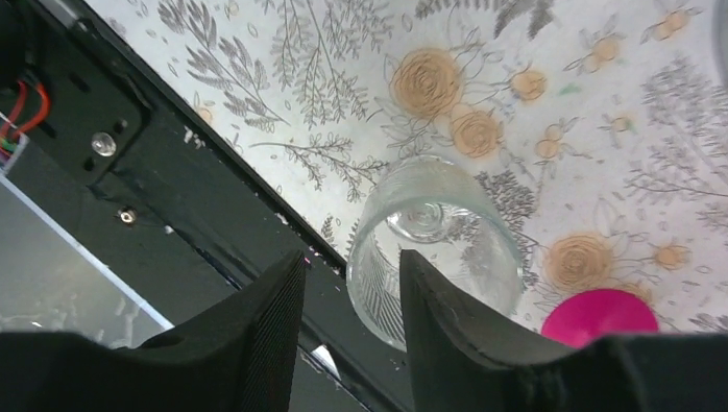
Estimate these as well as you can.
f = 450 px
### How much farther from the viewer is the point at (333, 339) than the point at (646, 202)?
4.6 cm.

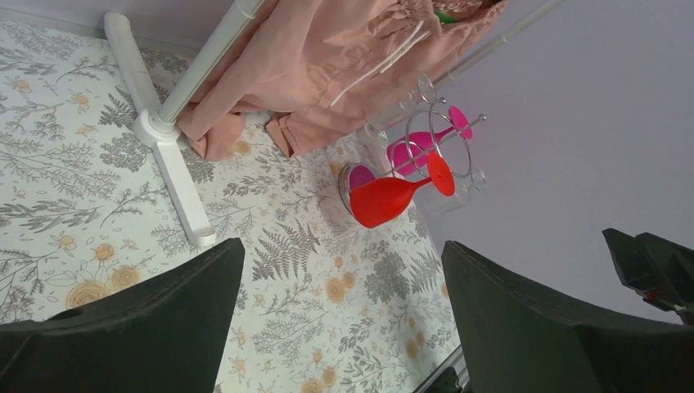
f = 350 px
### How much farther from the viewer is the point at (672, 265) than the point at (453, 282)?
25.1 cm.

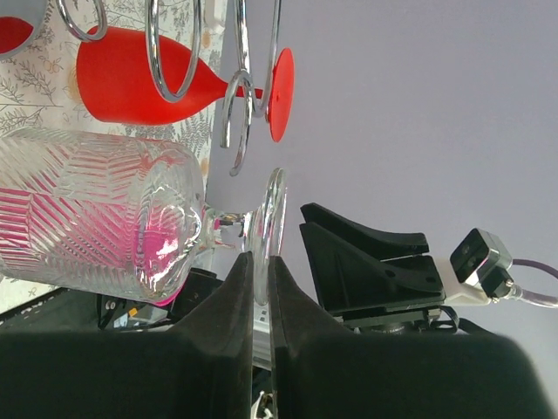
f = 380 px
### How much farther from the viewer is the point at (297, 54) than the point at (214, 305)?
69.4 cm.

